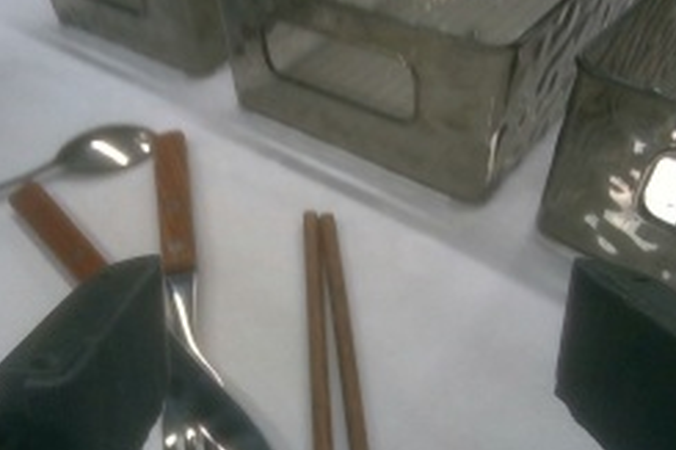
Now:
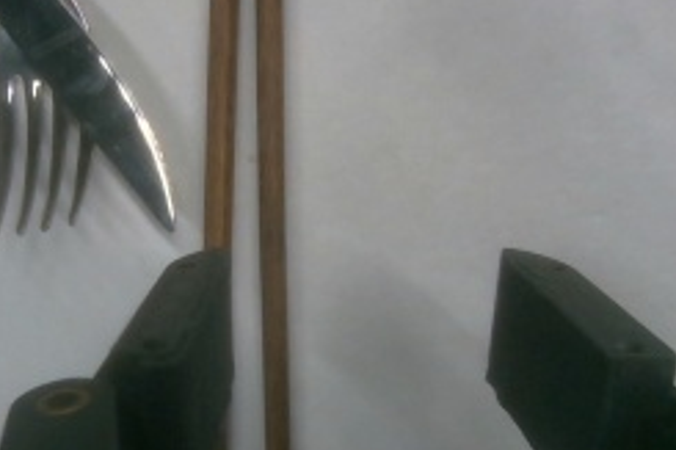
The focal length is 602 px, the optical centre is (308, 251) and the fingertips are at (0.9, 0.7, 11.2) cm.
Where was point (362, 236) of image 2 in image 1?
out of view
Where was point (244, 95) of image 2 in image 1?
[337, 431]
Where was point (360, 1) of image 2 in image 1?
[409, 366]
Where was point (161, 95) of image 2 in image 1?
[280, 438]
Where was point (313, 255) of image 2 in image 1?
out of view
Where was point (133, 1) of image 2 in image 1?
[259, 379]
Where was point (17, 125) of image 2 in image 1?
out of view
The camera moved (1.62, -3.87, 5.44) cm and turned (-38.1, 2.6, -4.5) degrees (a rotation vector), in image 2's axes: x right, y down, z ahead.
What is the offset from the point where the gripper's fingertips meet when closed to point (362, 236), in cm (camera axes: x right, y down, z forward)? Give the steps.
Match in image 1: out of view, so can't triangulate
Estimated depth ≈ 13.7 cm
Right of the camera = (x - centre x) · depth / focal length = (362 - 308) · 13.7 / 602 = 1.2 cm
Down from the camera = (y - centre y) · depth / focal length = (236 - 251) · 13.7 / 602 = -0.3 cm
Offset = (right, down, depth) - fingertips = (1.2, -0.3, 13.7) - (0.9, 0.7, 11.2) = (0.3, -1.0, 2.5) cm
Is that point where the fingertips would close? no
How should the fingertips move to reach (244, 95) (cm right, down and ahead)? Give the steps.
Match in image 1: (337, 431)
Lens distortion: small
Without the rotation = (337, 431) rotated by (38.1, -2.6, 4.5) degrees = (311, 16)
Parallax in y = 16 - 95 = -79 px
Pixels from centre = 16 - 251 = -235 px
Depth = (focal length · move down - pixels from centre · move ahead) / parallax = (602 · (-3.87) - (-235) · 5.44) / (-79) = (-2329.74 - (-1278.4)) / (-79) = -1051.34 / (-79) = 13.3 cm
Right of the camera = (x - centre x) · depth / focal length = (244 - 308) · 13.3 / 602 = -1.4 cm
Down from the camera = (y - centre y) · depth / focal length = (95 - 251) · 13.3 / 602 = -3.4 cm
Offset = (right, down, depth) - fingertips = (-1.4, -3.4, 13.3) - (0.9, 0.7, 11.2) = (-2.3, -4.1, 2.1) cm
Is that point where the fingertips would close? no
